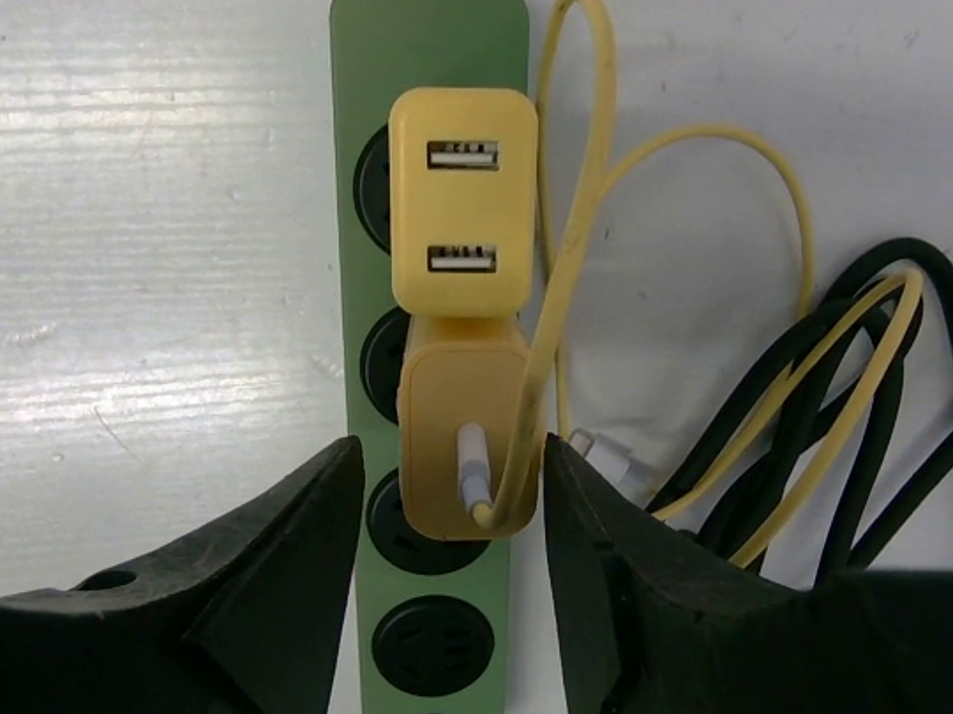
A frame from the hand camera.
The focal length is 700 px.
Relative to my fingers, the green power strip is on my left.
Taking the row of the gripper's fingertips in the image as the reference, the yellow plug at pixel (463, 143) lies above it.
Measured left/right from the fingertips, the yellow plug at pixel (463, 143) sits 3 mm right.
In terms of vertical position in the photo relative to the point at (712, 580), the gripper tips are further up.
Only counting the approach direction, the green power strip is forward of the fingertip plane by 75 mm.
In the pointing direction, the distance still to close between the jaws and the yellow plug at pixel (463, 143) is 28 mm.
